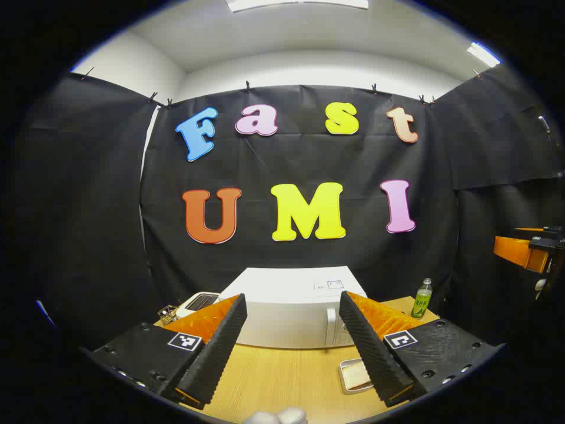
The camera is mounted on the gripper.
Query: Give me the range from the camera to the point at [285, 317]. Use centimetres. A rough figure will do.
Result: Approximately 41 cm.
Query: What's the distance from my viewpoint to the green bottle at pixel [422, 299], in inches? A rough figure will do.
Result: Roughly 18 in.
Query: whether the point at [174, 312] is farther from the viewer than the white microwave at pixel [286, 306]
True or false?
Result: true
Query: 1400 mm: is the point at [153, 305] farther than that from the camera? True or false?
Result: false
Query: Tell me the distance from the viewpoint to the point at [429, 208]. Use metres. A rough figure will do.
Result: 0.76 m from the camera.
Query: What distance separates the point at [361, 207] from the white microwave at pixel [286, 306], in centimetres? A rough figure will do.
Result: My estimate is 63 cm.
